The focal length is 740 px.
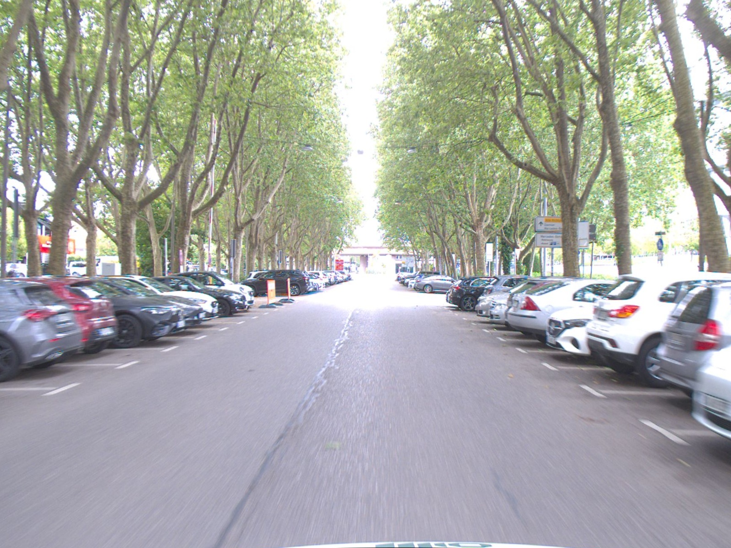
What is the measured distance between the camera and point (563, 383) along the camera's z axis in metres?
10.2

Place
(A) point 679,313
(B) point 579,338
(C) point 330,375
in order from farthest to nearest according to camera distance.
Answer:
(B) point 579,338, (C) point 330,375, (A) point 679,313

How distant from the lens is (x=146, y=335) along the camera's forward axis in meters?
15.1

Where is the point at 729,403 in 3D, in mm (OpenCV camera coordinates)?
(3001, 1019, 5973)

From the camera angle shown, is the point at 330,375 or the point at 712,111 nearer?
the point at 330,375

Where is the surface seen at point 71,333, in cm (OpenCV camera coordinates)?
(-445, 86, 1138)

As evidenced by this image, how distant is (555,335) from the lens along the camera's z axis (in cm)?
1356

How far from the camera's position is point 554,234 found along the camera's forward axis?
35.6m

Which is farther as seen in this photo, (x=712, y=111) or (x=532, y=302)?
(x=712, y=111)

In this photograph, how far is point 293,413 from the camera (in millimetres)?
7719

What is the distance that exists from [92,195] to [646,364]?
41002 mm

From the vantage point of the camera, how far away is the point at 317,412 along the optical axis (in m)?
7.80

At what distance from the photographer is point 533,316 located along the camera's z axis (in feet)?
50.4

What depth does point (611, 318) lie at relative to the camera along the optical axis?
1091cm

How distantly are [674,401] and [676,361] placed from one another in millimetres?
549

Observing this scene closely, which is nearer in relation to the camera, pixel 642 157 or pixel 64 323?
pixel 64 323

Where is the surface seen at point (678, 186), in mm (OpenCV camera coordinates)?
(22857, -6093, 52923)

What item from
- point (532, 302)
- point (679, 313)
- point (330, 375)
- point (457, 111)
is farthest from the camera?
point (457, 111)

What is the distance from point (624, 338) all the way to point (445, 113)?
24.1m

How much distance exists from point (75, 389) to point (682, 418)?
24.2ft

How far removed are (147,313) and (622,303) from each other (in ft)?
30.9

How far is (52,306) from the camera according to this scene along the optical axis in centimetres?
1106

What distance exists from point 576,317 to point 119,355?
845 centimetres
